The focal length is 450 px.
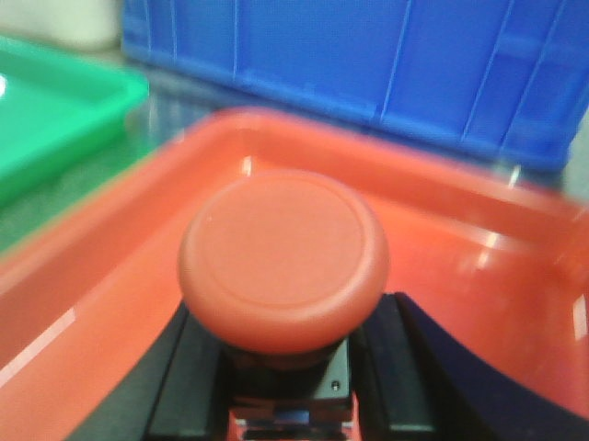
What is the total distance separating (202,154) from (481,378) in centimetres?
23.0

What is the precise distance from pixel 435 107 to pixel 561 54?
84 mm

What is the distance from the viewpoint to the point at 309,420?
0.306ft

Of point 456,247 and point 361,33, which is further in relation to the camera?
point 361,33

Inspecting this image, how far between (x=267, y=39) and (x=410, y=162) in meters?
0.171

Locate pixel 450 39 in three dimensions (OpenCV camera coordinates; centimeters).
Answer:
(10.8, -11.4, 31.2)

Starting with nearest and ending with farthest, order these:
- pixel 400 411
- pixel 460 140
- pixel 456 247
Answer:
pixel 400 411, pixel 456 247, pixel 460 140

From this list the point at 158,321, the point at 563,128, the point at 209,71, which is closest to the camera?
the point at 158,321

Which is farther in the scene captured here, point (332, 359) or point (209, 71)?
point (209, 71)

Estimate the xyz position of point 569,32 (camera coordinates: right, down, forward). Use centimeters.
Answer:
(17.1, -10.7, 28.2)

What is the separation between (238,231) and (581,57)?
297 mm

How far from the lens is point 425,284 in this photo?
0.813ft

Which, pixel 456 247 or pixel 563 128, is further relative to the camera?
pixel 563 128

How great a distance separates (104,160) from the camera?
1.013 ft

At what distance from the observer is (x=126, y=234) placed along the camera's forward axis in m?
0.228

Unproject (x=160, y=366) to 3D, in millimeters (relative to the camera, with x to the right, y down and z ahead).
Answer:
(-24, 30, 85)

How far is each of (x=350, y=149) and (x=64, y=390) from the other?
0.637ft

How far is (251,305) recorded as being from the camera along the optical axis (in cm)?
7.2

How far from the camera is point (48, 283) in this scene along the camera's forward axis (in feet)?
0.627

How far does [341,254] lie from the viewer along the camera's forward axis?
0.255 ft

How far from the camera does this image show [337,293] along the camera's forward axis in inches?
2.87

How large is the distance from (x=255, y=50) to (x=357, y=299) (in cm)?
34.1

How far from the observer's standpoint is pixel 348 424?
0.093 m
